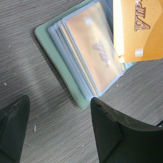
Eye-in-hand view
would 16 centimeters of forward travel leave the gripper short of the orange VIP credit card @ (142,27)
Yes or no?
No.

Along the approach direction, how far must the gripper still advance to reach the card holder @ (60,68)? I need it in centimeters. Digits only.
2.7

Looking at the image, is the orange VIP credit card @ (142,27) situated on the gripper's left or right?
right

